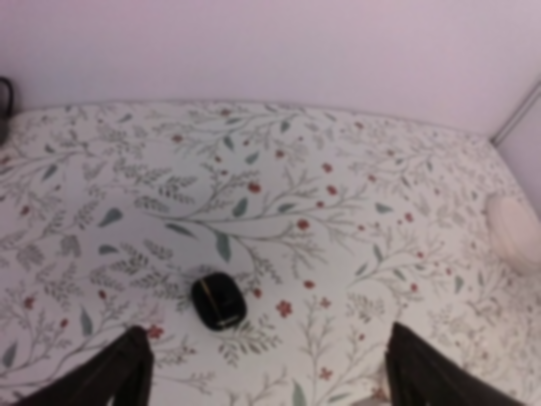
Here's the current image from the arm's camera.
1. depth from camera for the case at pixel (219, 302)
Relative to the camera, the case at pixel (219, 302) sits at a depth of 242 mm.
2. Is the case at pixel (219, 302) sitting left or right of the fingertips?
To bring the tool in line with the case at pixel (219, 302), nudge it left.
